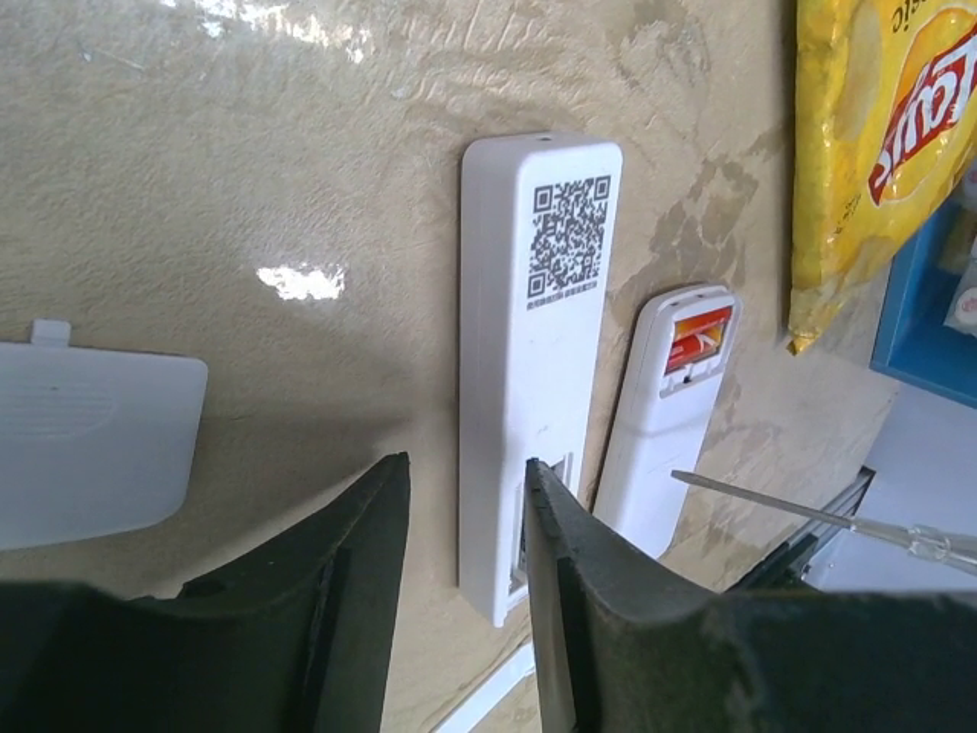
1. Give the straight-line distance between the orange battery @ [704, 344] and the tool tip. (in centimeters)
12.4 centimeters
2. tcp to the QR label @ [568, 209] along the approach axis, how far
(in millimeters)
36 millimeters
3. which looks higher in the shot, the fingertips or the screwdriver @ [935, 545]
the fingertips
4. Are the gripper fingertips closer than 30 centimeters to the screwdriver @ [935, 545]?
yep
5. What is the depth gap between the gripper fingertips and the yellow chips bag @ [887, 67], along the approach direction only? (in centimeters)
16.6 centimeters
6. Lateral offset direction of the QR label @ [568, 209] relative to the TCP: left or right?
right
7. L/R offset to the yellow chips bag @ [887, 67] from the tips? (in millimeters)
right by 166 millimeters
